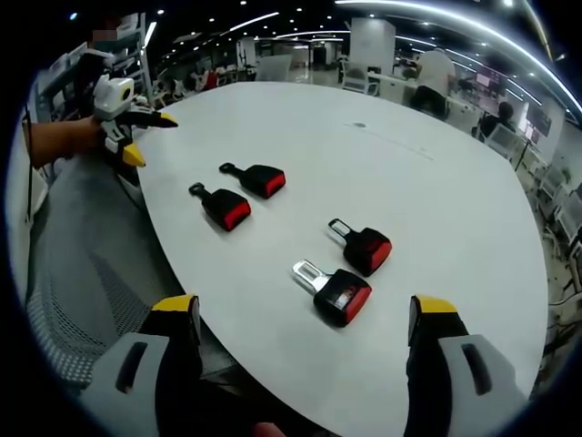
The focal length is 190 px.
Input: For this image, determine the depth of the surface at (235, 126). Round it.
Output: 24 in
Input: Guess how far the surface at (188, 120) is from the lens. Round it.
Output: 29 in
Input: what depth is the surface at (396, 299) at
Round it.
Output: 8 in
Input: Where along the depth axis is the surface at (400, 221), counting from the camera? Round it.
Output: 11 in
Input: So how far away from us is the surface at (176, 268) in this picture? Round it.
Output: 9 in
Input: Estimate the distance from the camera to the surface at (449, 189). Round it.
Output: 14 in
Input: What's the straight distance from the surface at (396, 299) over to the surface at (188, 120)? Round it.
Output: 40 in
